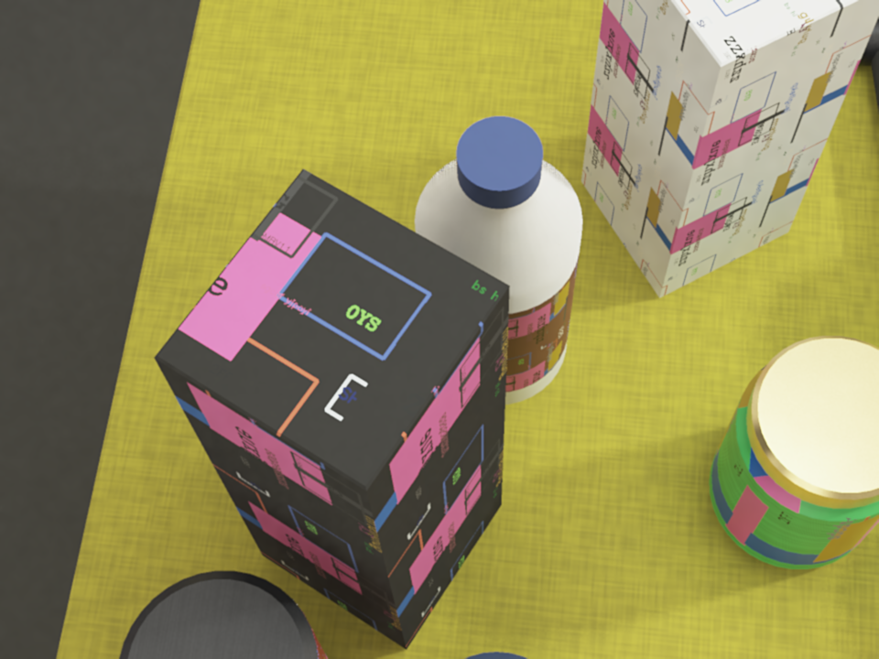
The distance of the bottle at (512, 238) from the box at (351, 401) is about 5 in.
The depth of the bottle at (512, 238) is 20 in.
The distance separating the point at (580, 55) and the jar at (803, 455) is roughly 11 in.
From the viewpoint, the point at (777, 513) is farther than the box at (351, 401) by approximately 5 in.
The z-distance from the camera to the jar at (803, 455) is 20 in.
